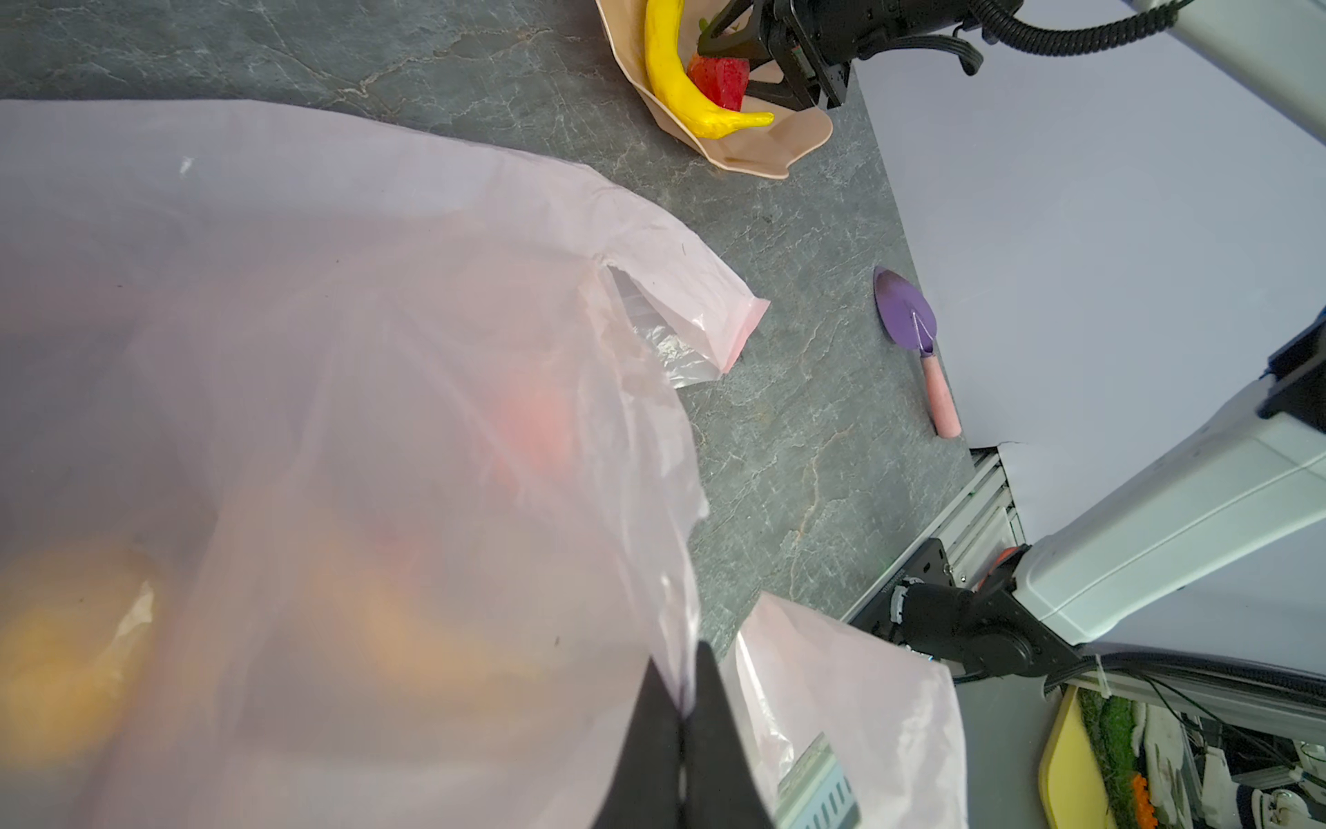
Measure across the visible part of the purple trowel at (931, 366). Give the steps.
True span ≈ 20.1 cm
Opposite edges: (883, 268), (959, 423)
Apparent span = √((959 - 883)² + (423 - 268)²) = 173 px
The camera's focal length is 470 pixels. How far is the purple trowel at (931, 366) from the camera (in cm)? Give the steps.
Distance = focal length · true span / apparent span = 470 · 20.1 / 173 = 54.6 cm
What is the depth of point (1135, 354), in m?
0.520
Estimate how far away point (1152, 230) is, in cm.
48.0
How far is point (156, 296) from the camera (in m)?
0.203
